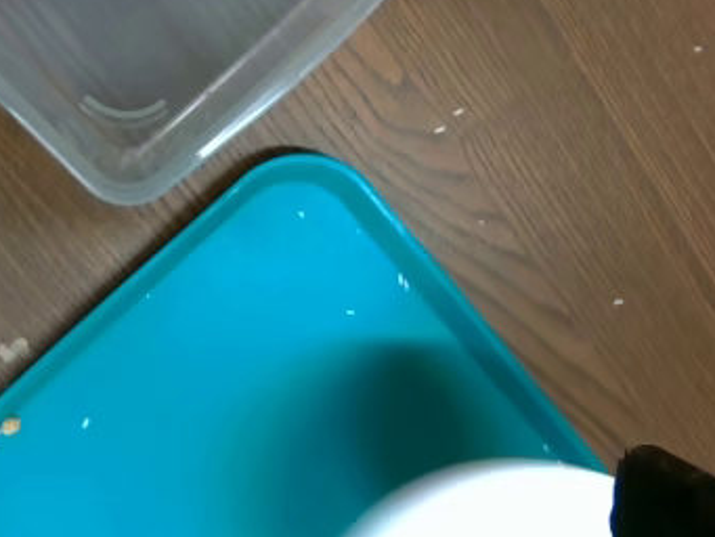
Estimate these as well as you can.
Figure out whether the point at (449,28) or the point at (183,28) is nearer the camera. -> point at (183,28)
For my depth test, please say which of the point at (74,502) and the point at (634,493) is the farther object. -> point at (74,502)
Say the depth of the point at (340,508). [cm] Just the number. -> 40.2
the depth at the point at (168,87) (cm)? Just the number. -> 32.1
